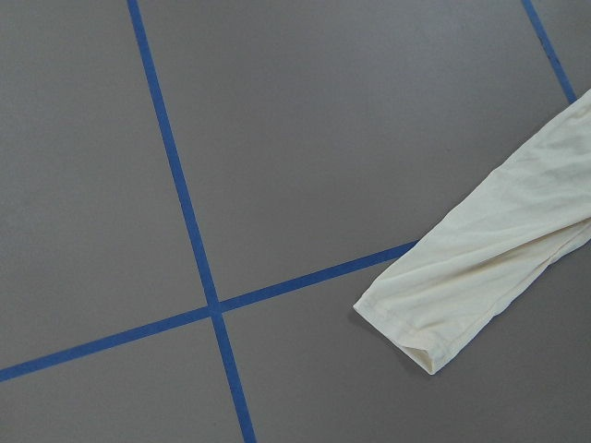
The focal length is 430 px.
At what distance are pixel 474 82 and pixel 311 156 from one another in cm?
18.6

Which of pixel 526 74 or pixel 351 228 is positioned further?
pixel 526 74

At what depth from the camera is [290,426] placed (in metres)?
0.368

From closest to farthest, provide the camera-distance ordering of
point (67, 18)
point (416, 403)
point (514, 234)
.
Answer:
point (416, 403), point (514, 234), point (67, 18)

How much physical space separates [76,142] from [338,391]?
13.19 inches

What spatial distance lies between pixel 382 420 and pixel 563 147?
0.314m

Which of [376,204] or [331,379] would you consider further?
[376,204]

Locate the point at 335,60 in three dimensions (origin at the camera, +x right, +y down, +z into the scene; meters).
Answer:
(0.040, -0.166, 0.436)

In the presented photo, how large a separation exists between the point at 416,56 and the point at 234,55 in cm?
18.7

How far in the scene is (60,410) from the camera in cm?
36.3

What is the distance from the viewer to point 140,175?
0.405 m

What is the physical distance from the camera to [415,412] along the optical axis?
0.374 m

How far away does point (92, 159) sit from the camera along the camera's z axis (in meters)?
0.407

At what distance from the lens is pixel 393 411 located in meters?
0.373

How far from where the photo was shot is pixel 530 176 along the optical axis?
1.364ft

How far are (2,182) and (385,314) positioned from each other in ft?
1.227

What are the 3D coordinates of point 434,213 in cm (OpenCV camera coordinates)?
(13.2, -1.0, 41.0)

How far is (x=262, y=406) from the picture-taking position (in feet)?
1.213

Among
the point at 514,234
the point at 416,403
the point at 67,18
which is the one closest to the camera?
the point at 416,403

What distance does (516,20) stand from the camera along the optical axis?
17.86 inches

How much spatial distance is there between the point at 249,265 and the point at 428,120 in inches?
8.91

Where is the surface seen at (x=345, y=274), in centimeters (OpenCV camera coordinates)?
(4.6, 4.6, 39.5)
